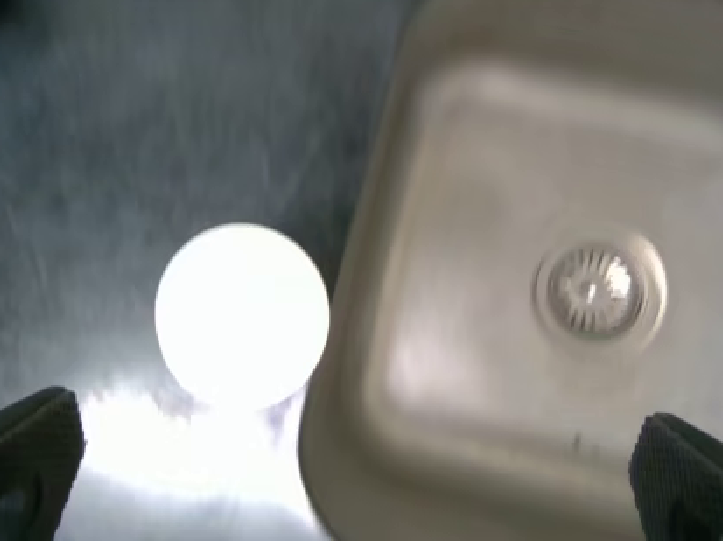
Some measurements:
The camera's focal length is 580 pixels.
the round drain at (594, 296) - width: 53 mm
